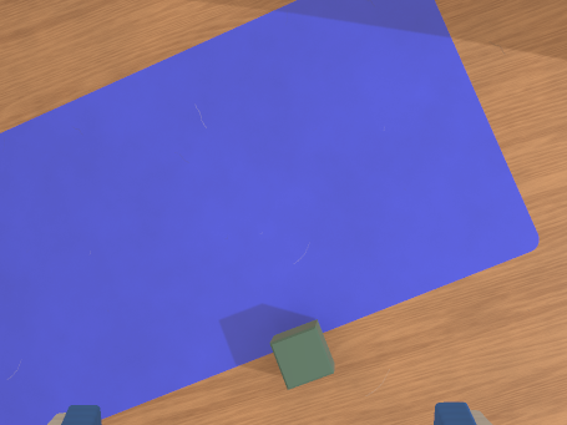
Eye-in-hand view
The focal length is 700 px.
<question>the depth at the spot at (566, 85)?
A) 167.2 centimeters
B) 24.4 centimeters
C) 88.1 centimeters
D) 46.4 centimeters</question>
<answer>D)</answer>
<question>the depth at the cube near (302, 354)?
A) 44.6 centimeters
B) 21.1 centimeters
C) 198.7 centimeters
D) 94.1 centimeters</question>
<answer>A)</answer>
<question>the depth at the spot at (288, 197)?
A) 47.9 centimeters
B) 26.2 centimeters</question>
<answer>A)</answer>
